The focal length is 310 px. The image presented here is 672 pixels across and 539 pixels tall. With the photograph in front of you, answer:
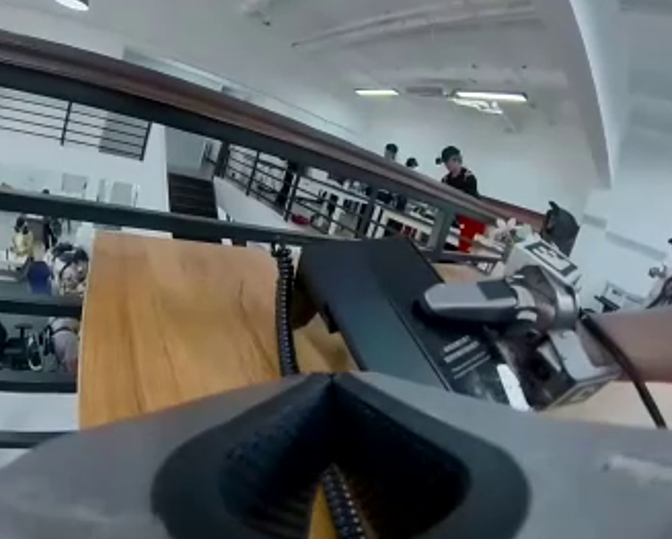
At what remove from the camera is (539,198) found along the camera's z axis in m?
4.703

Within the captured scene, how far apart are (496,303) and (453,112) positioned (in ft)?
21.476

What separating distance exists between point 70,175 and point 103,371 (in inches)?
246.91

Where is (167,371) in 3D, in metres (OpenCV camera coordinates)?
(-0.132, 0.085, 0.228)

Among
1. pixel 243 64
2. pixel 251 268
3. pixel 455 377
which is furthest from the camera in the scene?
pixel 243 64

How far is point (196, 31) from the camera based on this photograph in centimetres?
456.8

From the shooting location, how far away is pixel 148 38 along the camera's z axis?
417.6cm

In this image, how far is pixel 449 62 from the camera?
438.0cm

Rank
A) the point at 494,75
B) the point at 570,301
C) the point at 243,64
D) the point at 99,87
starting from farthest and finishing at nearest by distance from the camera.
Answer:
the point at 243,64
the point at 494,75
the point at 99,87
the point at 570,301

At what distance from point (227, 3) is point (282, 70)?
6.150 ft

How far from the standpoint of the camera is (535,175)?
15.485 feet

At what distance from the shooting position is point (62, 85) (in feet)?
0.875

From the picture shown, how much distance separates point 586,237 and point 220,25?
7.648 m

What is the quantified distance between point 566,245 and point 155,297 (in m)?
1.924

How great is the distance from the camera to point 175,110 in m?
0.367

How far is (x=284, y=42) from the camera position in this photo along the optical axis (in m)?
5.629

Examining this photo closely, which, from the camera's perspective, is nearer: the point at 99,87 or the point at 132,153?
the point at 99,87

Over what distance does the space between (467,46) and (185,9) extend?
5089 mm

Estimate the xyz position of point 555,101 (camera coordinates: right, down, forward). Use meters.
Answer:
(3.647, -2.576, 4.037)

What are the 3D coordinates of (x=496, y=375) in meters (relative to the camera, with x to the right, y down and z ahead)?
(0.119, 0.082, 0.221)

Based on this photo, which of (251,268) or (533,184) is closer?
(251,268)

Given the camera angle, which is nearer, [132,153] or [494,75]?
[494,75]

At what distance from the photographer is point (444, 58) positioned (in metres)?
4.318
